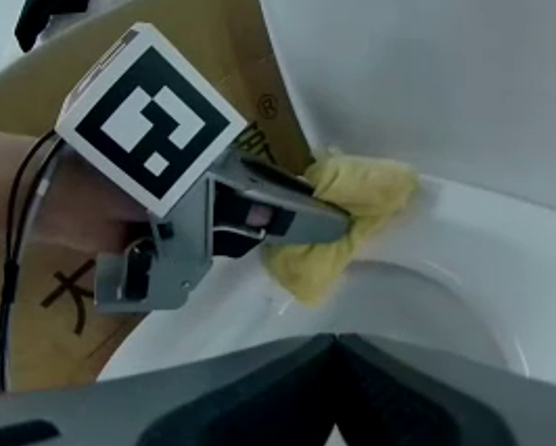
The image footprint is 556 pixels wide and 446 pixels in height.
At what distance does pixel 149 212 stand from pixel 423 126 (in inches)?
7.75

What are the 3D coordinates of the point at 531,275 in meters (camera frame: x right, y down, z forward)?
(0.160, 0.039, 0.163)

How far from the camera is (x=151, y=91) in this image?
13.1cm

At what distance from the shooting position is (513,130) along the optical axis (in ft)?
0.525

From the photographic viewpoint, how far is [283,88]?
0.413m

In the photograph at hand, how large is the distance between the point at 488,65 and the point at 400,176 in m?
0.106

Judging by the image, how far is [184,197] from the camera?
0.161m

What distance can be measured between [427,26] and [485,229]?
148 mm

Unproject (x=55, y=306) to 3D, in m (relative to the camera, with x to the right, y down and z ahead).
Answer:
(-0.256, 0.099, 0.335)

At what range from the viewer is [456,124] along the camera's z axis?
192 mm

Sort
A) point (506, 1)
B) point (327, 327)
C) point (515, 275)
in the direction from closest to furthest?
point (506, 1)
point (515, 275)
point (327, 327)

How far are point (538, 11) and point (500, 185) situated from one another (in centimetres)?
12.4

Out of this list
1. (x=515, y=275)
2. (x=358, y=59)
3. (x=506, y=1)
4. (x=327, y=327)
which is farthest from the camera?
(x=327, y=327)

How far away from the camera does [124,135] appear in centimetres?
13.4

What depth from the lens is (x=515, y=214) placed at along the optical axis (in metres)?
0.186

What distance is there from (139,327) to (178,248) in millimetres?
162

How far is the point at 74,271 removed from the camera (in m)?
0.338

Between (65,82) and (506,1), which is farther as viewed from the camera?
(65,82)

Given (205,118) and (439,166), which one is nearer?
(205,118)

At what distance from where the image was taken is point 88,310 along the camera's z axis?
35.9cm

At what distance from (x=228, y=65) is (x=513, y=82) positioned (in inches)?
12.40

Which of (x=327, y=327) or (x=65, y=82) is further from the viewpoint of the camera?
(x=327, y=327)

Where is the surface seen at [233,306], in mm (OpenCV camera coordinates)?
(-40, 73, 280)
